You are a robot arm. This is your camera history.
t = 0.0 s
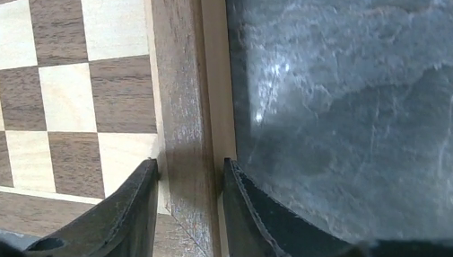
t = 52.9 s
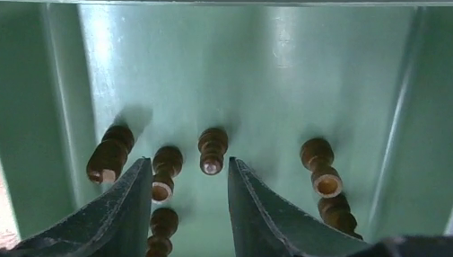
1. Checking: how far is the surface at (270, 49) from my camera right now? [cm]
18.5 centimetres
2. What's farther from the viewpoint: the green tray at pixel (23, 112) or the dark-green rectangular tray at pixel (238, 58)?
the dark-green rectangular tray
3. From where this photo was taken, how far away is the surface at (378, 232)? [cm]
22.6 centimetres
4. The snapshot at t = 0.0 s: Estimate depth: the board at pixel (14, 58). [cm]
17.2 centimetres
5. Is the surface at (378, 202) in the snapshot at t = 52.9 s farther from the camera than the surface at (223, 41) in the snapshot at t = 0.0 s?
yes
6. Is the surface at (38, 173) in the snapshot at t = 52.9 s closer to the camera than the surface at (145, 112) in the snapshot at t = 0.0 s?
no
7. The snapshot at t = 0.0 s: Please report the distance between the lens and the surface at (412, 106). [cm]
13.4 centimetres
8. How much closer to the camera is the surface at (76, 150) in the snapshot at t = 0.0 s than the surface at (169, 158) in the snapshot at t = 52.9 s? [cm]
4.0 centimetres
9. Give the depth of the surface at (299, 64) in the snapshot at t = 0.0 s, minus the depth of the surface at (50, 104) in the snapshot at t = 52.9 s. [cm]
-4.2 centimetres
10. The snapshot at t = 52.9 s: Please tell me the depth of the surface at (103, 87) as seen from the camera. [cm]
19.5 centimetres
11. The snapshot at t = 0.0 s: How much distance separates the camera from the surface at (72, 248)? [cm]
6.8 centimetres
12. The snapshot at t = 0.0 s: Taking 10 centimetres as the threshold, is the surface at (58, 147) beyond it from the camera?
yes
